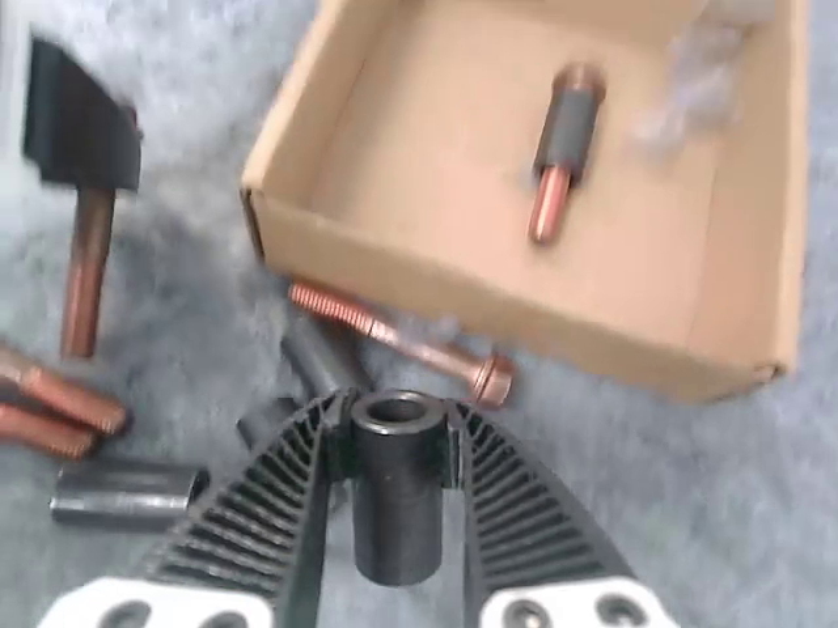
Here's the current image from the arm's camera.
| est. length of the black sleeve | 40 mm |
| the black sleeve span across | 18 mm |
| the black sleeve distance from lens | 116 mm |
